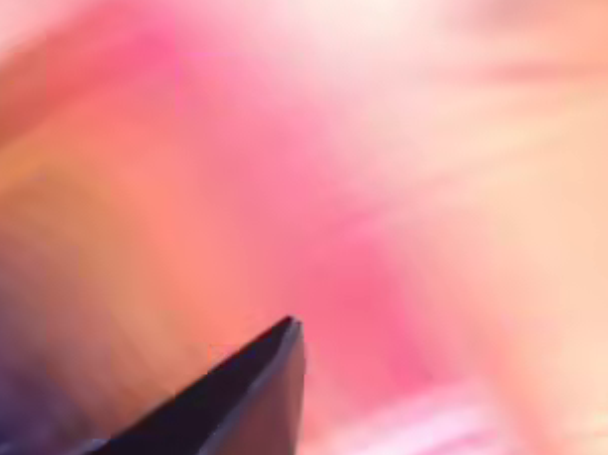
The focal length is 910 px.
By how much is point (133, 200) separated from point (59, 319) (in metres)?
0.054

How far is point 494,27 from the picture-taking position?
28.9 centimetres

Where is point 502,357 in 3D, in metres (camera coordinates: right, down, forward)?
(0.065, 0.043, 0.299)

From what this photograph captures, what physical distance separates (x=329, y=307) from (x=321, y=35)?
3.70 inches

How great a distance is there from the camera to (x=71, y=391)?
0.362 m

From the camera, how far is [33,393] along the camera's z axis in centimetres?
36.6

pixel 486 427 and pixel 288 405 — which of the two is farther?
pixel 486 427

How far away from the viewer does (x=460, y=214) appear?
0.300 metres

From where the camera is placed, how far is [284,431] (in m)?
0.122

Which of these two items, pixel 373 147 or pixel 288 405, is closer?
pixel 288 405

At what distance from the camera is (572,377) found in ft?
0.955

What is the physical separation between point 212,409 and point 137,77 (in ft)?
0.829

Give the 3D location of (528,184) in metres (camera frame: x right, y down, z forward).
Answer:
(0.072, -0.014, 0.290)

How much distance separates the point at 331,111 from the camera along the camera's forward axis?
314 millimetres

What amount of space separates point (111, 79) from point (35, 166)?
45mm

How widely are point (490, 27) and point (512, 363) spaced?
111mm

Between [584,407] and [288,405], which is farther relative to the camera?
[584,407]

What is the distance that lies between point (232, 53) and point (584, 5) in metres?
0.124

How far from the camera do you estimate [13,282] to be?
1.210ft

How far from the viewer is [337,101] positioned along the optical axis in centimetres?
31.3

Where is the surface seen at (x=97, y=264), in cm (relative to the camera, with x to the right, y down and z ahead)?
(-7.4, 1.3, 35.5)
